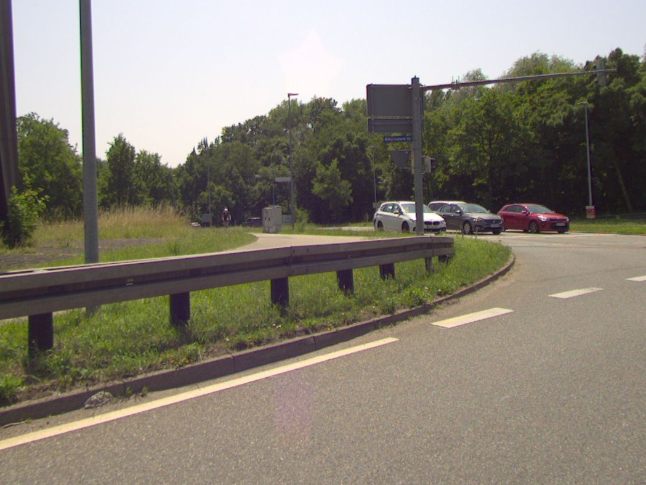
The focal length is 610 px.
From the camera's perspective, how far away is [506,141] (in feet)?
167

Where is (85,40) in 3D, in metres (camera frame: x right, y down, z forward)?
(-2.51, -2.05, 6.08)

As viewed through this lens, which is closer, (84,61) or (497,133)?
(84,61)

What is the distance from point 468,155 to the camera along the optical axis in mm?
52817

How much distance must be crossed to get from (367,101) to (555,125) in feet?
109

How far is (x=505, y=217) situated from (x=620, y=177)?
28470 millimetres

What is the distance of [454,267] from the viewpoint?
10.2 metres

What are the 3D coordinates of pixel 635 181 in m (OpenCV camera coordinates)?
(25.51, -4.96, 53.26)

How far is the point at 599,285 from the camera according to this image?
9.94 meters

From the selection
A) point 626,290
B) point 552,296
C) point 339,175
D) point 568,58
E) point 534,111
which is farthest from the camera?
point 339,175

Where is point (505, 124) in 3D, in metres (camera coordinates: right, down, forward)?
(15.00, -9.46, 52.02)

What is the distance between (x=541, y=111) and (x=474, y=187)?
1363cm

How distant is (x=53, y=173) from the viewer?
6660 centimetres

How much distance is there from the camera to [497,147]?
5179 cm

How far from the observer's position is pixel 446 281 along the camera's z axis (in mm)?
8435

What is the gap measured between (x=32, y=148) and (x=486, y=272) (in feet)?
217

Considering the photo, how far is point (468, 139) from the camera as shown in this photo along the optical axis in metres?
51.8

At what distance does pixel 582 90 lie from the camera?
53353 millimetres

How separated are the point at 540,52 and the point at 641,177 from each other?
2316 cm

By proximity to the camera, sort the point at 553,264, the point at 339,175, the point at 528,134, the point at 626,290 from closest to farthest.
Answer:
1. the point at 626,290
2. the point at 553,264
3. the point at 528,134
4. the point at 339,175

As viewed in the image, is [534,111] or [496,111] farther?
[534,111]

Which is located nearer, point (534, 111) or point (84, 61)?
point (84, 61)

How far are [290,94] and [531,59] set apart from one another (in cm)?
4270
